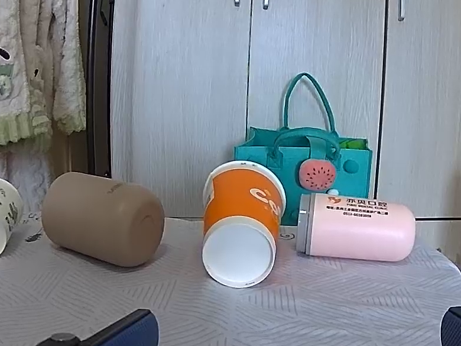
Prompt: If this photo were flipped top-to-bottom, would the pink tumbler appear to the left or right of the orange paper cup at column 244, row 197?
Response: Right

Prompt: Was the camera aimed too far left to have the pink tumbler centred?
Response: Yes

